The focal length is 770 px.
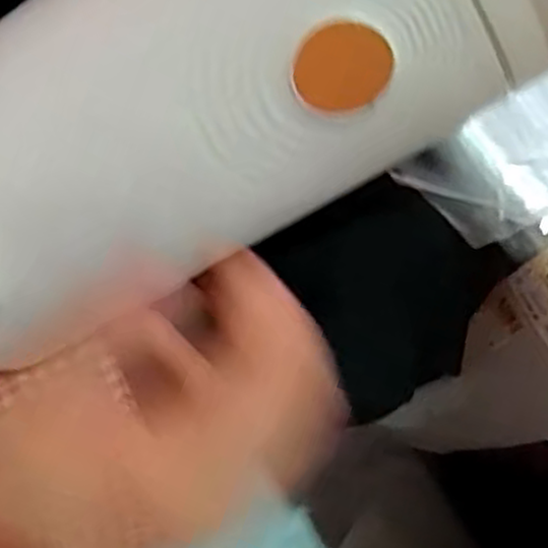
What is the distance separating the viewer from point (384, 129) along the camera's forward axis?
1.050ft

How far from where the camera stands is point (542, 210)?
466mm

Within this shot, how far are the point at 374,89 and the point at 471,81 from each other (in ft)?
0.127

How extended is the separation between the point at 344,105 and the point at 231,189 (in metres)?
0.059

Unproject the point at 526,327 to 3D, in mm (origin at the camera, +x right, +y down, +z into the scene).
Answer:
(158, 32, 501)

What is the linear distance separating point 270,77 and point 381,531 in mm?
828

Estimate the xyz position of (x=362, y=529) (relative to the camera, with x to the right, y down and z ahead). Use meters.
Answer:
(0.110, 0.318, 1.020)

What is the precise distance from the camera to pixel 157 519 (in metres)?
0.226

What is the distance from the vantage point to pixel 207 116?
0.307 metres

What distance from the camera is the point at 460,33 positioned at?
282 mm

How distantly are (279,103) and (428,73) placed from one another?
5.9 cm

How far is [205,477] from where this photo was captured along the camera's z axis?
0.226 metres

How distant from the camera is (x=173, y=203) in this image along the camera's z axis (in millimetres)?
325

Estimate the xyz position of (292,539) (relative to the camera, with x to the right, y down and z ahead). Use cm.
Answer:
(2.2, 34.3, 105.3)

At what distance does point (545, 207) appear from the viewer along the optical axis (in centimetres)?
46.6

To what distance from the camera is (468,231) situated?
0.468 m
